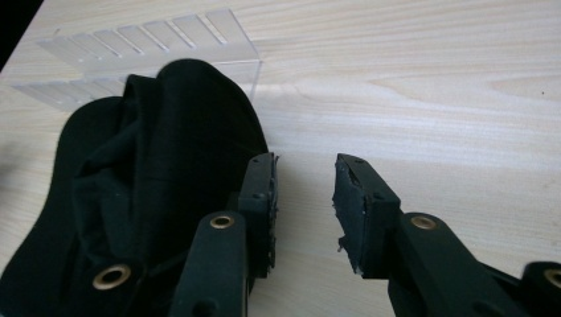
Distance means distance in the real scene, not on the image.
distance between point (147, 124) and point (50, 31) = 56.3 cm
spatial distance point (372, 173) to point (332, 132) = 15.9 cm
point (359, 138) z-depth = 23.4 cm
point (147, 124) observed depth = 12.7 cm
